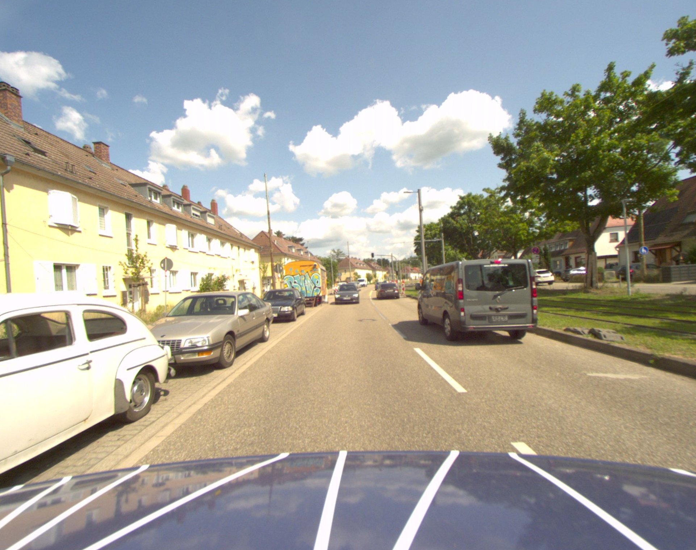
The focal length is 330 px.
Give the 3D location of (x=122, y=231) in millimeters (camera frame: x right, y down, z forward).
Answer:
(-11605, -2204, 16898)

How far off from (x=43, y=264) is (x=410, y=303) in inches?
746

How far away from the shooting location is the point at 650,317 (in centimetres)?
1093

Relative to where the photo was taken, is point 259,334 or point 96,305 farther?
point 96,305

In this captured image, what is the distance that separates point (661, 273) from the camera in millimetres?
24668

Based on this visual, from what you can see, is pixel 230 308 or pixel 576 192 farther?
pixel 576 192

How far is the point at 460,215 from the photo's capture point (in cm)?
4043

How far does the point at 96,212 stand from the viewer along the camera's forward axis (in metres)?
15.3

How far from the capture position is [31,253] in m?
12.1

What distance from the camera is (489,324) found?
6.52 m

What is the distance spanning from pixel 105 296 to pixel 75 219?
3.62m

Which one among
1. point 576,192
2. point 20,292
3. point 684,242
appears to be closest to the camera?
point 20,292

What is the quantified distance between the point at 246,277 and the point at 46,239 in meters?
21.8

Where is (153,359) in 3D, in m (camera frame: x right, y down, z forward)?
(-2.54, 1.11, 4.24)

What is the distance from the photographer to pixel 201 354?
554 centimetres

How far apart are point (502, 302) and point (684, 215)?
1463 inches

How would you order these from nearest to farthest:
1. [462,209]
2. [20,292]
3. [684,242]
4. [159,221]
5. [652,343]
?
[652,343], [20,292], [159,221], [684,242], [462,209]

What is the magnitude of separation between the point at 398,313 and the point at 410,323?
3.52m

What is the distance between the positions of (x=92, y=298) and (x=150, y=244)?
16.9 feet

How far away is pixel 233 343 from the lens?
251 inches

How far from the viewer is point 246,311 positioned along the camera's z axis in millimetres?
8695

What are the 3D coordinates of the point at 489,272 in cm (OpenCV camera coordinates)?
(285, -4, 671)

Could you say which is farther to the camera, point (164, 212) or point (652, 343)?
point (164, 212)
